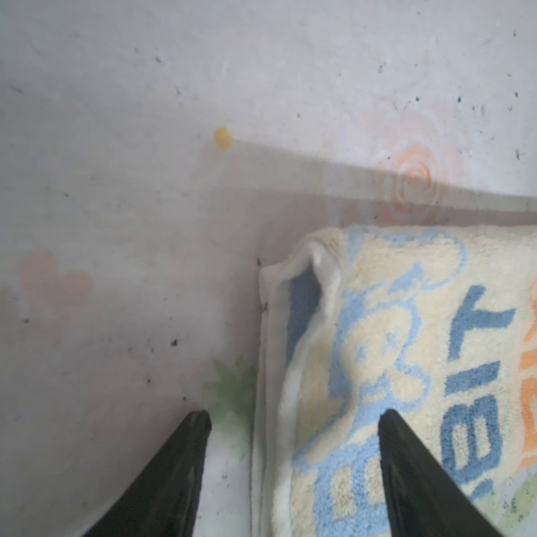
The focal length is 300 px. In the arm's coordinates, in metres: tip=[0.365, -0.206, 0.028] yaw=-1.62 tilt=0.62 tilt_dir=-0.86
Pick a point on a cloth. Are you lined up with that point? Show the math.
Cloth: at (409, 372)
Spot straight below the gripper: (291, 433)
Error right in the image ≈ 0.047 m
Error up in the image ≈ 0.011 m
Image right, in the arm's axes = (cos(yaw), sin(yaw)) = (cos(-1.62), sin(-1.62)) = (-0.049, -0.999)
Image up, in the arm's axes = (-sin(yaw), cos(yaw)) = (0.999, -0.049)
Move = error right × image right + error up × image up = 0.047 × (-0.049, -0.999) + 0.011 × (0.999, -0.049) = (0.009, -0.047) m
Target = tip + move = (0.365, -0.206) + (0.009, -0.047) = (0.374, -0.253) m
Length of the move = √(0.009² + (-0.047)²) = 0.048 m
Lined up (within 0.02 m)? 0.048 ≥ 0.02, so no
